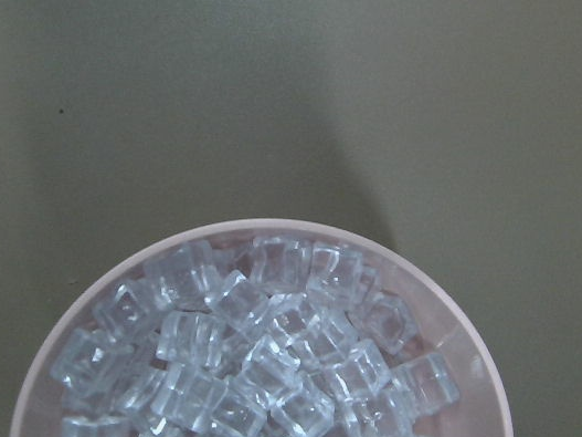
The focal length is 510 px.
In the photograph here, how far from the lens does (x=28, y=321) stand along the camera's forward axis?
0.287 m

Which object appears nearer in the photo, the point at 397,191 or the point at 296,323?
the point at 296,323

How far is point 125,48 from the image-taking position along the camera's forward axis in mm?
278

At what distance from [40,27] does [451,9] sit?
22.9 centimetres

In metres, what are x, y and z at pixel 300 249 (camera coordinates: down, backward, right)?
(0.014, -0.225, 0.004)

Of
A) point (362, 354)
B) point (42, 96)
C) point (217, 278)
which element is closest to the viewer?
point (217, 278)

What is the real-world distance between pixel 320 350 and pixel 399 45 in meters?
0.173

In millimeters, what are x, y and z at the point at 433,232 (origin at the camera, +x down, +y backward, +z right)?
(8, -301, 83)

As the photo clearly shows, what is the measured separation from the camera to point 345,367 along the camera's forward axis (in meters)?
0.245

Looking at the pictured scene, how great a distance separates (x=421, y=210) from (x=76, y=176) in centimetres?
19.7

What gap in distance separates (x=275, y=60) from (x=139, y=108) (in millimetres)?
81

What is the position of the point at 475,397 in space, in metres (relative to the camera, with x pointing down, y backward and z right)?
(0.078, -0.226, 0.080)

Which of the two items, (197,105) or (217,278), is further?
(197,105)

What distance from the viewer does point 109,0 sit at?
27.5 centimetres

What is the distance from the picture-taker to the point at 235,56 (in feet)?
0.928

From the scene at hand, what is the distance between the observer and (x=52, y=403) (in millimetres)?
208

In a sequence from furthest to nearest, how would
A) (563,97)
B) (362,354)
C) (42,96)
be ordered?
(563,97) > (42,96) > (362,354)

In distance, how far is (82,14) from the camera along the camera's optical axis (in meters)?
0.275

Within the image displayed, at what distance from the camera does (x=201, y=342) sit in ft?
0.753

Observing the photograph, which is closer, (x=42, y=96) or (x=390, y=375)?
(x=390, y=375)

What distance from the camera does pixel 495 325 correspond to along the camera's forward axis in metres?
0.308

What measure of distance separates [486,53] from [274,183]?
0.465 ft

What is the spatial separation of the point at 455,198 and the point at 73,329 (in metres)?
0.214
